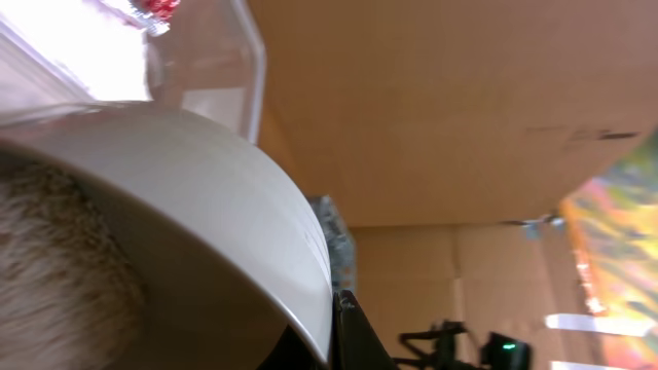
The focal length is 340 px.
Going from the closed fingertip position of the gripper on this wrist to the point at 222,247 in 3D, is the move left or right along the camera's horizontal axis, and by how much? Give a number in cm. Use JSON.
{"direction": "left", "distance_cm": 1.8}

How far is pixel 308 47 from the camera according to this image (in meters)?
0.538

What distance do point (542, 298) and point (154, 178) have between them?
1.283 meters

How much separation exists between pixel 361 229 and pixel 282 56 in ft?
2.727

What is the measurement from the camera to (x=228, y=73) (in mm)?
326

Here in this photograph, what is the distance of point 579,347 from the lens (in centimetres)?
99.8

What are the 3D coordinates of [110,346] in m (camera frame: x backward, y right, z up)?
(-0.126, -0.084, -0.061)

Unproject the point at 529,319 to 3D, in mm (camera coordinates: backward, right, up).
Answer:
(-1045, 632, -420)

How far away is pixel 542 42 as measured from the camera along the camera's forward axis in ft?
1.659

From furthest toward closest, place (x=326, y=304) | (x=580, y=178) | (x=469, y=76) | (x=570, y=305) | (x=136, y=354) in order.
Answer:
(x=570, y=305) → (x=580, y=178) → (x=469, y=76) → (x=136, y=354) → (x=326, y=304)

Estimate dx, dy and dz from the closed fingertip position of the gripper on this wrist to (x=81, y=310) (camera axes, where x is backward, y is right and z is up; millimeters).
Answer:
(-23, -88, -11)

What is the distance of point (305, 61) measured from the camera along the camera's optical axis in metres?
0.562

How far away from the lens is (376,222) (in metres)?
1.194

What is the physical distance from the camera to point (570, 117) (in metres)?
0.651

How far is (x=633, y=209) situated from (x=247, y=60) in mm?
1408

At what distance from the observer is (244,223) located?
6.7 centimetres

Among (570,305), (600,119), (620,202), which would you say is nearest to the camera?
(600,119)

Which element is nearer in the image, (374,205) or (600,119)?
(600,119)

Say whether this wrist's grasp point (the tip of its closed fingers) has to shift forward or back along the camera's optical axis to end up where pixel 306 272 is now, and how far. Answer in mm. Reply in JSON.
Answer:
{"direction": "back", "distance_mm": 21}

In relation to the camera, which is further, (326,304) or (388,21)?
(388,21)

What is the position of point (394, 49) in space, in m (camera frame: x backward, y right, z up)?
(-0.535, 0.103, 0.219)

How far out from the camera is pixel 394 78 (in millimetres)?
589

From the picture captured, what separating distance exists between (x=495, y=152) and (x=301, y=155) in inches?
17.98

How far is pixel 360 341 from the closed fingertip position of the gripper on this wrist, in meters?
0.032

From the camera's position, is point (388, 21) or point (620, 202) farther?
point (620, 202)

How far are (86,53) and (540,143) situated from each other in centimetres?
81.2
